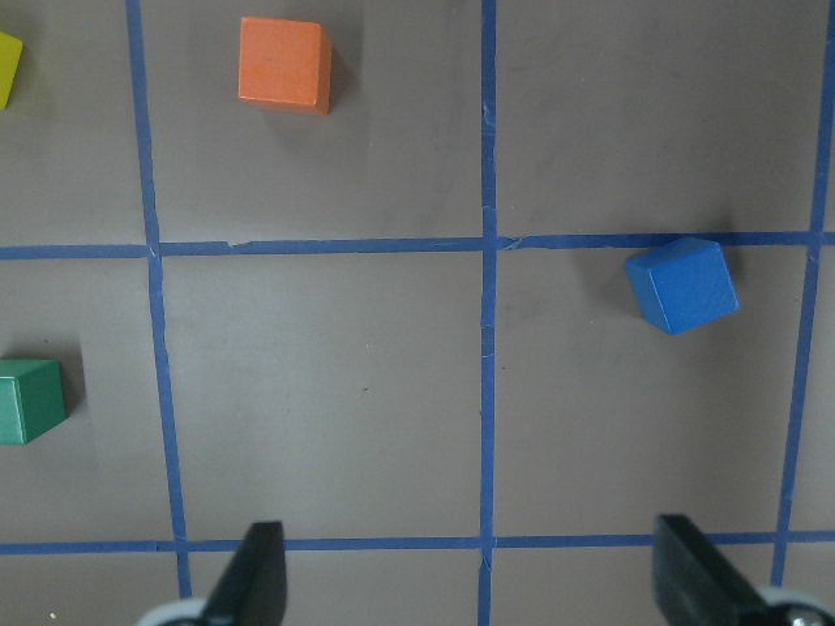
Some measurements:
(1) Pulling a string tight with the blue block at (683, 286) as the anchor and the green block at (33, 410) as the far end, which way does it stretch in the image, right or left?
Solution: left
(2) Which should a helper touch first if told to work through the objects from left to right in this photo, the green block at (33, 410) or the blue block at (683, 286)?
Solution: the green block
